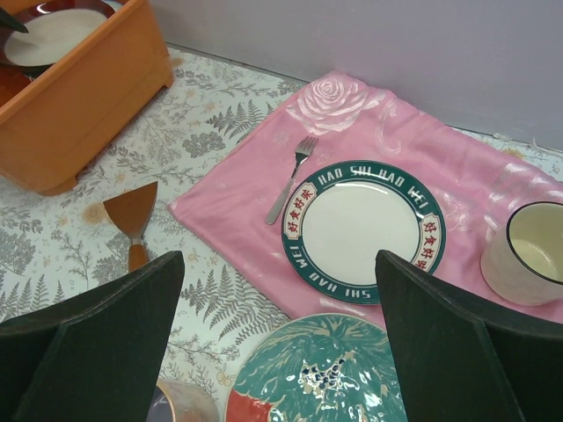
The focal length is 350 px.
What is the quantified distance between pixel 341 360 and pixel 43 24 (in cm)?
73.1

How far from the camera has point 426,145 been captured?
0.48 metres

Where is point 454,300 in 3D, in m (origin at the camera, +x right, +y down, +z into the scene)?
(0.045, 0.022, 0.090)

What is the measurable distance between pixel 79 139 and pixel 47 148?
5.0 cm

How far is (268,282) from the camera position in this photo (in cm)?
42.2

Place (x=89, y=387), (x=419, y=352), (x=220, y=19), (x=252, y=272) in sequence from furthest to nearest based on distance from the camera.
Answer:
(x=220, y=19) > (x=252, y=272) > (x=419, y=352) > (x=89, y=387)

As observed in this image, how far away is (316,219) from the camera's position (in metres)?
0.46

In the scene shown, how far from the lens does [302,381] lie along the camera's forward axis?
36.6 cm

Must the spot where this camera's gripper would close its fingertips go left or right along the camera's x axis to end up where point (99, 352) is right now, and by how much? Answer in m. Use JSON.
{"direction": "left", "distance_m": 0.042}

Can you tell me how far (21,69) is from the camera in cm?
54.8

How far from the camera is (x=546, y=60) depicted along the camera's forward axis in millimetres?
404

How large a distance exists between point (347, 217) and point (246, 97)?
298mm

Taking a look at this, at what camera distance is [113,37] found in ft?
1.62

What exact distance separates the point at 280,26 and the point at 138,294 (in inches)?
22.35

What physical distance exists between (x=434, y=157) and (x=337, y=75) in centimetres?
20.8

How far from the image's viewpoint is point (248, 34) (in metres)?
0.61

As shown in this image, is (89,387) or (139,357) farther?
(139,357)

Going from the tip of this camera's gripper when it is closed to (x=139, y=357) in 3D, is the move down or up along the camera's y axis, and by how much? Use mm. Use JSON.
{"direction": "down", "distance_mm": 24}

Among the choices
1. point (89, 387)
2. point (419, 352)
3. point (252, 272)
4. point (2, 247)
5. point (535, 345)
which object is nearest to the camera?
point (535, 345)

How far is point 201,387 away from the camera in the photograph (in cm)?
38.5

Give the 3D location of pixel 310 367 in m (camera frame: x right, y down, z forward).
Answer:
(0.031, 0.165, 0.372)

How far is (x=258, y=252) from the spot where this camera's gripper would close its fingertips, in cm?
30.0

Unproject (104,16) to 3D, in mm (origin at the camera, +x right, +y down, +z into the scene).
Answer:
(-313, -350, 602)

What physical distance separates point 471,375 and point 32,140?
55.5cm

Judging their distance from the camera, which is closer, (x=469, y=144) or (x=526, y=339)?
(x=526, y=339)

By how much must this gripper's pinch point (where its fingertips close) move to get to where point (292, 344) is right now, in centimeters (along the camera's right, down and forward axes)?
(1.3, 12.3, 23.1)
